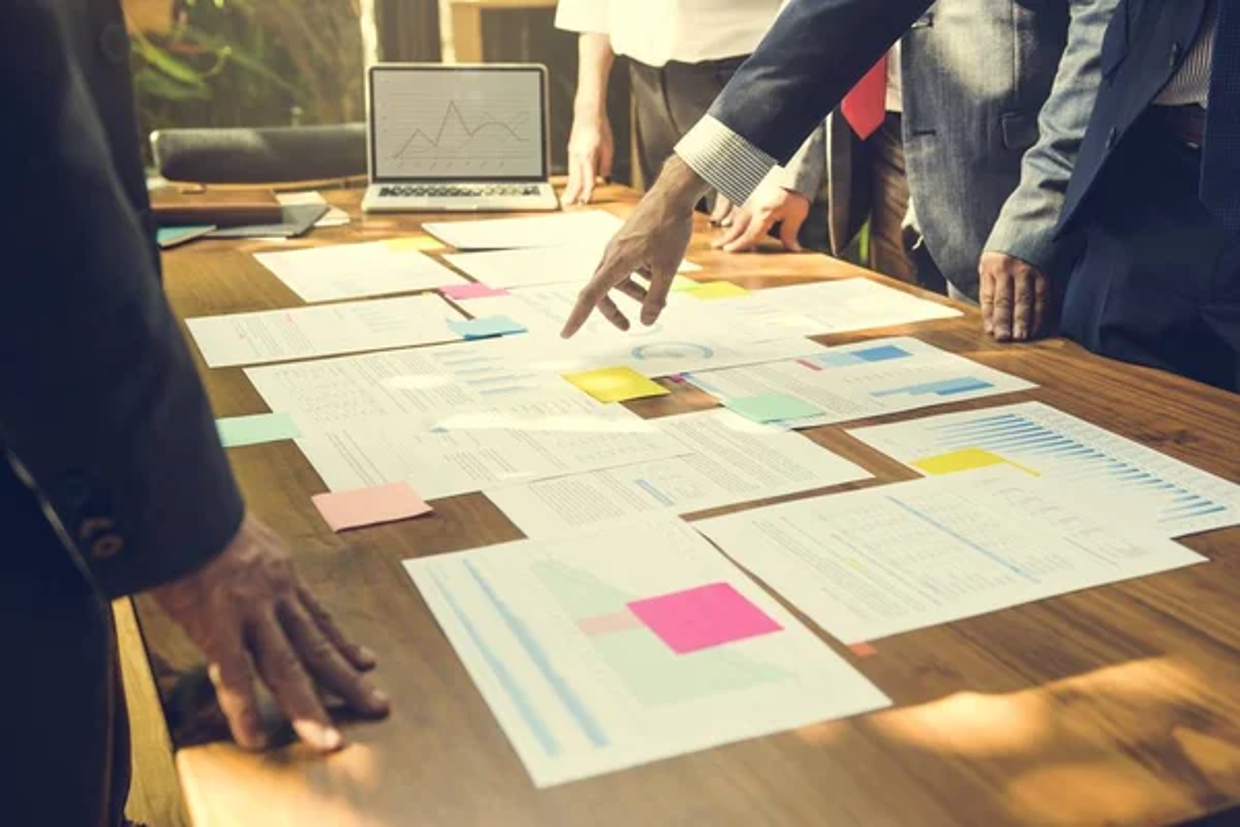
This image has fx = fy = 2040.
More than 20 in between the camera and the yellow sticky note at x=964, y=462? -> yes
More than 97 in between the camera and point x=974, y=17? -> no
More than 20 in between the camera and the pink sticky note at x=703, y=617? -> yes
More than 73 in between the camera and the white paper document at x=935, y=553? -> no
